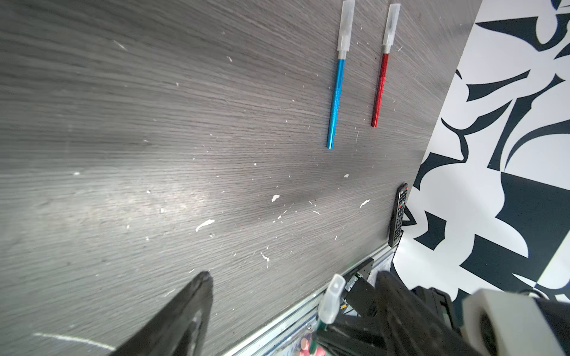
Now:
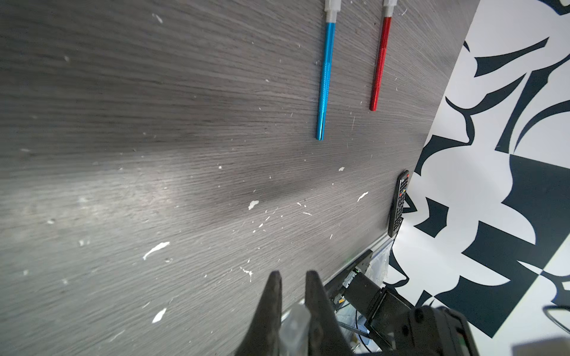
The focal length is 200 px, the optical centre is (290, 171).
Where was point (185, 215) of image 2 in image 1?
[227, 200]
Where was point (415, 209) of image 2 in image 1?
[414, 222]
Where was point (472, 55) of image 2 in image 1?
[464, 83]
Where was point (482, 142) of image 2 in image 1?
[476, 160]
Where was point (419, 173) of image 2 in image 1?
[417, 187]
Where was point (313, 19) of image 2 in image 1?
[328, 56]
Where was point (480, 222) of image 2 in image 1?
[476, 236]
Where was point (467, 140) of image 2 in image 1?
[461, 157]
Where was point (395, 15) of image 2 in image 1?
[392, 51]
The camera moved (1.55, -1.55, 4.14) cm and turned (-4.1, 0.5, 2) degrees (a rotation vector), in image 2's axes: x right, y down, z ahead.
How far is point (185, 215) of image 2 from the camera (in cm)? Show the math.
Match in image 1: (227, 200)
Lens distortion: small
With the camera's turn undone = (227, 200) rotated by (4.1, -0.5, -2) degrees = (226, 188)
Disparity in x = 226 - 185 = 41 px
Pixels from centre = 226 - 290 = -64 px
Depth = (focal length · move right - pixels from centre · move ahead) / disparity = (200 · 1.55 - (-64) · 4.14) / 41 = (310 - (-264.96)) / 41 = 574.96 / 41 = 14.0 cm
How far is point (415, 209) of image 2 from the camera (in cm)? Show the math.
Match in image 1: (414, 222)
Lens distortion: small
With the camera's turn undone = (414, 222) rotated by (4.1, -0.5, -2) degrees = (411, 203)
Disparity in y = 203 - 209 = -6 px, too small to triangulate
Depth ≈ 60.9 cm
